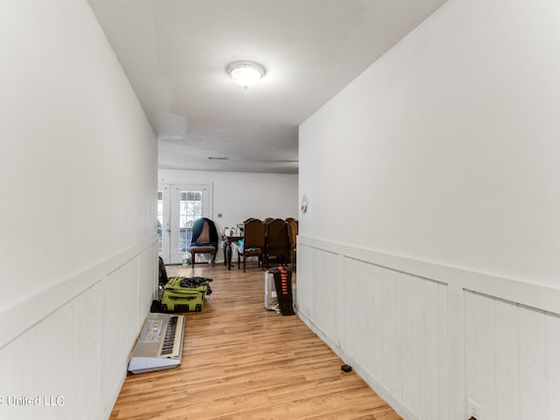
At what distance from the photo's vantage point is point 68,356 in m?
1.32

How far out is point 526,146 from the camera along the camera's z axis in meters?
1.13

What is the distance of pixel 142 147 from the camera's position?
318 centimetres

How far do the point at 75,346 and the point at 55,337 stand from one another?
0.74ft

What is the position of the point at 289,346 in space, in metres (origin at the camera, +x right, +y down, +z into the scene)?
(0.10, 1.26, 2.82)

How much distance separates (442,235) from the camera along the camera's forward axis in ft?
5.02

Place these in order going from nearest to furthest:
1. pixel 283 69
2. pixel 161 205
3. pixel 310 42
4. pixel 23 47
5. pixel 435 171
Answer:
1. pixel 23 47
2. pixel 435 171
3. pixel 310 42
4. pixel 283 69
5. pixel 161 205

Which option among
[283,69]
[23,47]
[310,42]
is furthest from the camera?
[283,69]

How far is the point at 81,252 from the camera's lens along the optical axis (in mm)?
1488

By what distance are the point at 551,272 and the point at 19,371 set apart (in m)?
1.78

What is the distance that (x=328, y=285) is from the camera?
289 cm

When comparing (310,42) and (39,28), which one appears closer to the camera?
(39,28)

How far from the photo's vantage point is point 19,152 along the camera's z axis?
0.99 m

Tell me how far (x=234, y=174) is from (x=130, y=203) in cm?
525

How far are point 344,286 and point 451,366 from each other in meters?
1.13

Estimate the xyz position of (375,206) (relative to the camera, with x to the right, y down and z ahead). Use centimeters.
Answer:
(67, -3, 210)

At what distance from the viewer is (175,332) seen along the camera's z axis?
3.01 meters

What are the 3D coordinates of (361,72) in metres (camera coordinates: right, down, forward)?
(0.61, -1.03, 2.27)

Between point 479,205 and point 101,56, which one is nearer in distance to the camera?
point 479,205

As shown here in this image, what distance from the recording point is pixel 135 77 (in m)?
2.43

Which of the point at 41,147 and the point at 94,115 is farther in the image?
the point at 94,115

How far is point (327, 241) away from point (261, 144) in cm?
228

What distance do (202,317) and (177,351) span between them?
3.38ft
